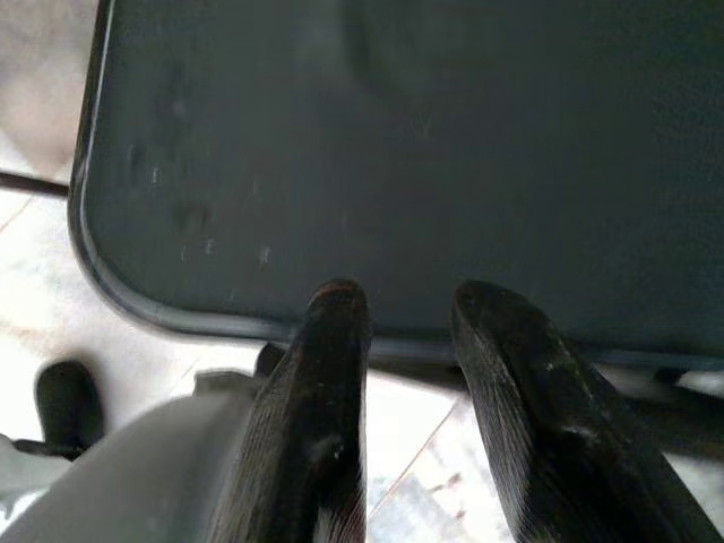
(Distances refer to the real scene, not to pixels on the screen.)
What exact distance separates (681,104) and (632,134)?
29 mm

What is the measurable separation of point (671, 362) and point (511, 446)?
0.20 meters

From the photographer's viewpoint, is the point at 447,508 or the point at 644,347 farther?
the point at 447,508

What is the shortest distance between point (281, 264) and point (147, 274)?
6.3cm

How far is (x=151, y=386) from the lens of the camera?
626 mm

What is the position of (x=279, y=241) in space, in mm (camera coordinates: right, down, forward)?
(-39, -12, 215)

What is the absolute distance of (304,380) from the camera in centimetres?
6.3

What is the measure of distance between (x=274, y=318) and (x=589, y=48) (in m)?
0.20

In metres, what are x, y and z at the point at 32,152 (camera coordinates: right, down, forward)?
(-0.469, -0.163, 0.642)

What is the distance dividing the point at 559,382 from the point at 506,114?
18.3 cm

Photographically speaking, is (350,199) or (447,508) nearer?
(350,199)

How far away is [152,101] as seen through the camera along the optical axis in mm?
215

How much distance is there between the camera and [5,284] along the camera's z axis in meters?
0.63

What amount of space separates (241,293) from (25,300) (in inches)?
23.15

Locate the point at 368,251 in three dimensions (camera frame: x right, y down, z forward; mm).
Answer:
(2, -7, 214)

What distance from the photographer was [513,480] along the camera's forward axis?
69 millimetres

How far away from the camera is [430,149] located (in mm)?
215

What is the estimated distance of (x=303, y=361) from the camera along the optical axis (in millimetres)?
67

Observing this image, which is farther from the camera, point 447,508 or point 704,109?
point 447,508

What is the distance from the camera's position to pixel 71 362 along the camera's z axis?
615 millimetres

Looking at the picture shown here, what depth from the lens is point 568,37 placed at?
219 millimetres
